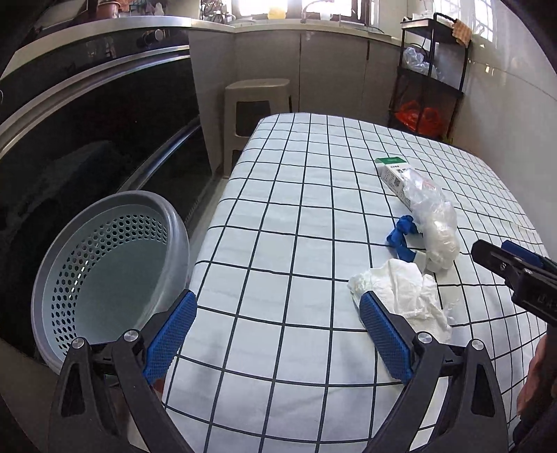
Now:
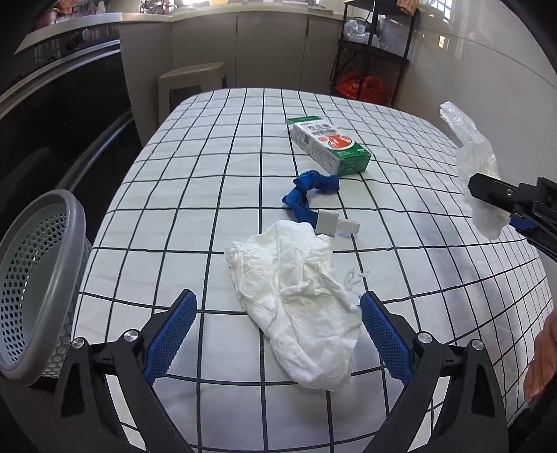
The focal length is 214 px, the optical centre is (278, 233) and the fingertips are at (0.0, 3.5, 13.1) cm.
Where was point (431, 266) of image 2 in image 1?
[484, 301]
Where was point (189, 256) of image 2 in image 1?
[314, 281]
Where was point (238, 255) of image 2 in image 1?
[366, 285]
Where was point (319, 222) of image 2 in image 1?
[415, 261]
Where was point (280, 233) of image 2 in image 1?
[396, 270]
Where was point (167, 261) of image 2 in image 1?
[294, 283]
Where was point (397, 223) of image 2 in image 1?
[463, 263]
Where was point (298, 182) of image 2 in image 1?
[399, 225]
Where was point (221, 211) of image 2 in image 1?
[336, 243]
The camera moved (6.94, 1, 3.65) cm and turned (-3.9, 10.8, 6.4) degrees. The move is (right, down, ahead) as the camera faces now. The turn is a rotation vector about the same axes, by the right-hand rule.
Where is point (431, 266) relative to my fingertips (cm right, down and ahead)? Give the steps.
In image 1: (484, 301)
Lens distortion: too large to triangulate
Estimated depth ≈ 15.8 cm
Right of the camera ≈ 14.0 cm
Down from the camera ≈ 3.1 cm
From the fingertips = (right, down, depth) - fingertips = (14.0, 3.1, 15.8) - (0.0, 3.5, 13.1) = (14.0, -0.4, 2.7) cm
Between the fingers? no
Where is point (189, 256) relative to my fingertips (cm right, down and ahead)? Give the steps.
In image 1: (314, 281)
Lens distortion: too large to triangulate
Estimated depth ≈ 15.3 cm
Right of the camera ≈ -6.8 cm
Down from the camera ≈ 1.8 cm
From the fingertips = (right, down, depth) - fingertips = (-6.8, 1.8, 15.3) - (0.0, 3.5, 13.1) = (-6.8, -1.7, 2.2) cm
Between the fingers? no
